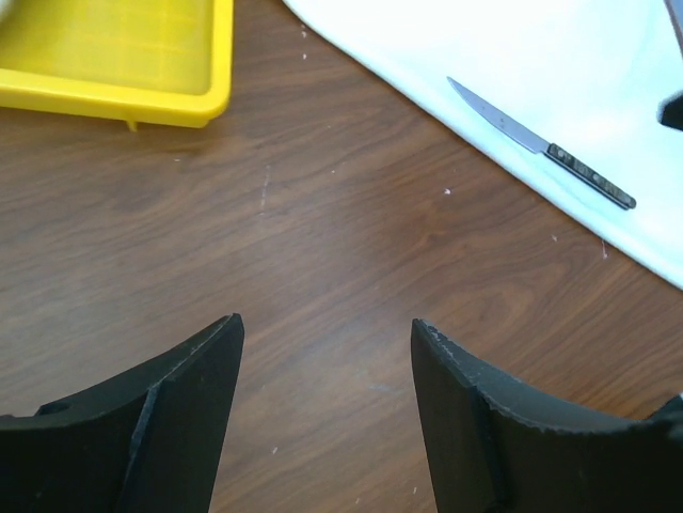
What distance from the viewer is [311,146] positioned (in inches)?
13.21

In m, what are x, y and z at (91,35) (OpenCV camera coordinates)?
(-0.183, -0.159, 0.293)

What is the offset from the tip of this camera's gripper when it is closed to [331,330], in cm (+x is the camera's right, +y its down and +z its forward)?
(-0.5, 3.1, 18.0)

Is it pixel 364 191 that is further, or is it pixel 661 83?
pixel 661 83

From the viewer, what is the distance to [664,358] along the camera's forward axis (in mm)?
428

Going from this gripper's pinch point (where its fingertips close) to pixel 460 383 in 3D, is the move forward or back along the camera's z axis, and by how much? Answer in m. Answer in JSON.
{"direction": "back", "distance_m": 0.060}

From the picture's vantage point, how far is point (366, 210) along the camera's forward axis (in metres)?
0.345

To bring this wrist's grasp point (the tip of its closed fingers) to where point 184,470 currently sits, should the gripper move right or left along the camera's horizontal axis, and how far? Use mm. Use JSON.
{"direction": "left", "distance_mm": 30}

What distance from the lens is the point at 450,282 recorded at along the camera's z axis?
1.188ft

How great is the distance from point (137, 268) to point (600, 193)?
43.0 cm

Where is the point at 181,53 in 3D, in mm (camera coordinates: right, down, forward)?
(-125, -154, 310)

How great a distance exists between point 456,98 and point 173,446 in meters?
0.369

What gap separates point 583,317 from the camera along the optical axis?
40.1 centimetres

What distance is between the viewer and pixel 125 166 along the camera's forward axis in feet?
0.967

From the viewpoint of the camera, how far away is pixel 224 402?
0.127m

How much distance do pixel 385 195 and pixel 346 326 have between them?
114 mm

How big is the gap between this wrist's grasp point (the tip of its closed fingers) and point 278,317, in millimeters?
176

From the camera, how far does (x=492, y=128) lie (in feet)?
1.263

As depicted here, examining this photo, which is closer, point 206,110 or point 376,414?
point 206,110

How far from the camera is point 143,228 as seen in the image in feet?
0.967

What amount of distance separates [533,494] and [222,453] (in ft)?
0.941

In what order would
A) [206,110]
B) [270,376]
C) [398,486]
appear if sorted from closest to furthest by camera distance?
[206,110] → [270,376] → [398,486]

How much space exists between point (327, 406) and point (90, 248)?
205 mm

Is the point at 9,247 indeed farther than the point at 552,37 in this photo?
No

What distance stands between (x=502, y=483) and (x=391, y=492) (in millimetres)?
306

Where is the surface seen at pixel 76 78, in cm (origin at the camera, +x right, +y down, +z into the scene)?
(-19.0, -12.7, 28.7)

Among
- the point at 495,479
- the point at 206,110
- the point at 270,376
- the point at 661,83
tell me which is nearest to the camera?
the point at 495,479
